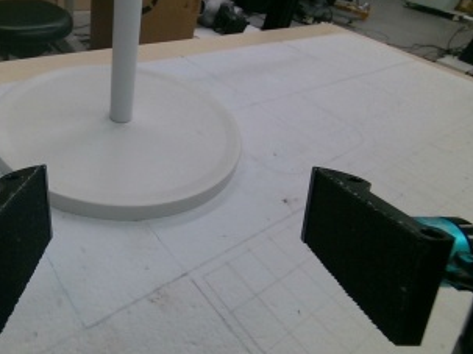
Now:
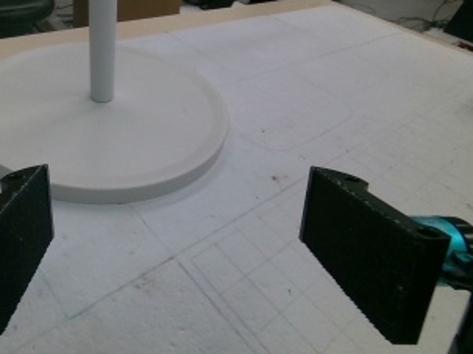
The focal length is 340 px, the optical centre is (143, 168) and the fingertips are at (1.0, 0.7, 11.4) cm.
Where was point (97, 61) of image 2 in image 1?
[118, 84]
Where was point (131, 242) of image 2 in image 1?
[147, 258]
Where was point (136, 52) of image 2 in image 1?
[153, 75]
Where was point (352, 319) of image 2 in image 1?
[361, 342]
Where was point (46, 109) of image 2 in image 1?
[67, 128]
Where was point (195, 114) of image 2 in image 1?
[210, 137]
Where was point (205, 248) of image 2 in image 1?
[217, 267]
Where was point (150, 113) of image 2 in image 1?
[166, 134]
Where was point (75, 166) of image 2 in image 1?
[94, 182]
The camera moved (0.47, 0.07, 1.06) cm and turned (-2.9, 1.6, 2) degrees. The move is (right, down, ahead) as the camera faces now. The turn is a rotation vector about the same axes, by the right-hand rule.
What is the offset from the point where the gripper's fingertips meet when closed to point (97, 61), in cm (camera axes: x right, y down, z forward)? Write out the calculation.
In image 1: (118, 84)
Lens distortion: small
Corrected for the turn = (118, 84) rotated by (2.9, -1.6, -2) degrees = (105, 66)
Disparity in x = 105 - 97 = 8 px, too small to triangulate
Depth ≈ 25.0 cm
Right of the camera = (x - centre x) * depth / focal length = (97 - 143) * 25.0 / 340 = -3.4 cm
Down from the camera = (y - centre y) * depth / focal length = (61 - 168) * 25.0 / 340 = -7.9 cm
From the fingertips = (right, down, depth) - fingertips = (-3.4, -7.9, 25.0) - (1.0, 0.7, 11.4) = (-4.4, -8.6, 13.6) cm
Between the fingers? no
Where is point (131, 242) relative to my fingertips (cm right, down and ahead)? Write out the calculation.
In image 1: (147, 258)
Lens distortion: small
Corrected for the turn = (147, 258) rotated by (2.9, -1.6, -2) degrees = (140, 240)
Disparity in x = 140 - 131 = 9 px, too small to triangulate
Depth ≈ 19.0 cm
Right of the camera = (x - centre x) * depth / focal length = (131 - 143) * 19.0 / 340 = -0.7 cm
Down from the camera = (y - centre y) * depth / focal length = (242 - 168) * 19.0 / 340 = 4.1 cm
From the fingertips = (right, down, depth) - fingertips = (-0.7, 4.1, 19.0) - (1.0, 0.7, 11.4) = (-1.7, 3.4, 7.6) cm
Between the fingers? no
